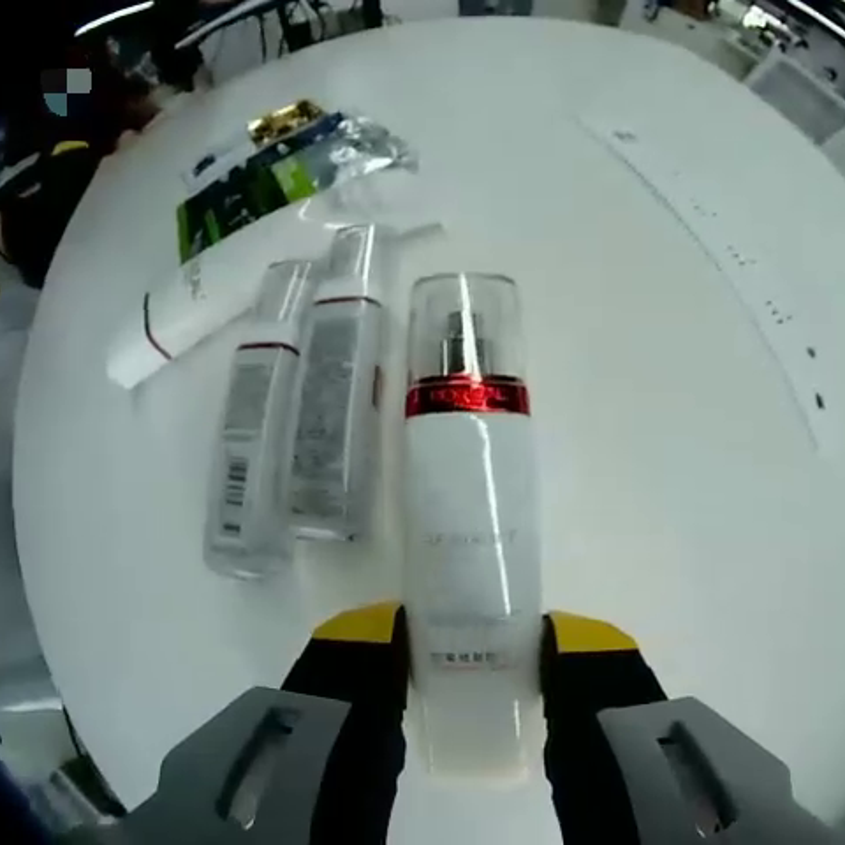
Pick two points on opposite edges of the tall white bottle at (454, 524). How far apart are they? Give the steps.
Physical size ≈ 3.6 cm
Edges: (404, 526), (538, 523)
Size in pixels = √((538 - 404)² + (526 - 523)²) = 134 px
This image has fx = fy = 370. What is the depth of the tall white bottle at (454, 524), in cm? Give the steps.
Distance = focal length · physical size / size in pixels = 370 · 3.6 / 134 = 9.9 cm
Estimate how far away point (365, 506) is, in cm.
11.3
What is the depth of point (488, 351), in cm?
10.5
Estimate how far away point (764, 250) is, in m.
0.177
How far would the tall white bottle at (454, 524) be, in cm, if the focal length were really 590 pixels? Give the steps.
Distance = focal length · physical size / size in pixels = 590 · 3.6 / 134 = 15.9 cm
